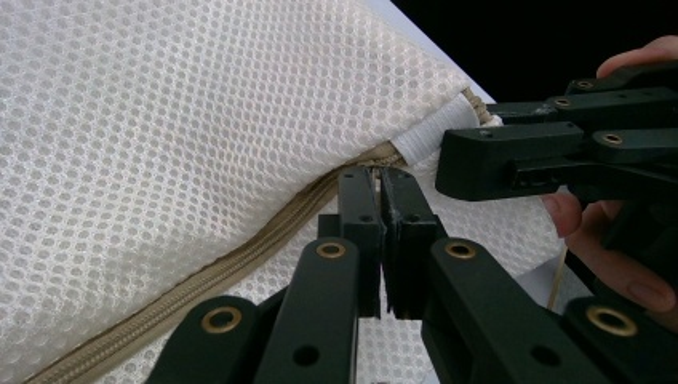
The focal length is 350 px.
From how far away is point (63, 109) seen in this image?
124 mm

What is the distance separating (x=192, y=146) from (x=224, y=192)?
2.6cm

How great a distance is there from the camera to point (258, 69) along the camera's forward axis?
0.156 meters

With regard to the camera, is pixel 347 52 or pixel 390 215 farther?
pixel 347 52

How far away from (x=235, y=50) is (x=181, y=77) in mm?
28

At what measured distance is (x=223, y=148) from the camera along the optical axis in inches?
5.92

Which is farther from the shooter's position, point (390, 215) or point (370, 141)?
point (370, 141)

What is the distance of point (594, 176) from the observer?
0.111m

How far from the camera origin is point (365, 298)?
0.265 ft

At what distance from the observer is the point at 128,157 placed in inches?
5.31

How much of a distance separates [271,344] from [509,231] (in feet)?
0.384

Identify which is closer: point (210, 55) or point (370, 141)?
point (370, 141)

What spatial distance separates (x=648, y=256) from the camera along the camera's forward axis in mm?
138

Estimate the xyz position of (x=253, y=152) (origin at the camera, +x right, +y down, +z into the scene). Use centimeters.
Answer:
(-3.6, -1.7, 14.6)

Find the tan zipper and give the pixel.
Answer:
[242, 258]

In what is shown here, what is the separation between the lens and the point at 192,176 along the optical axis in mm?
145

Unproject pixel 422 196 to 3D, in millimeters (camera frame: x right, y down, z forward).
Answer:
(21, 1, 86)

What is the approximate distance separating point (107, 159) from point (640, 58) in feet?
0.707
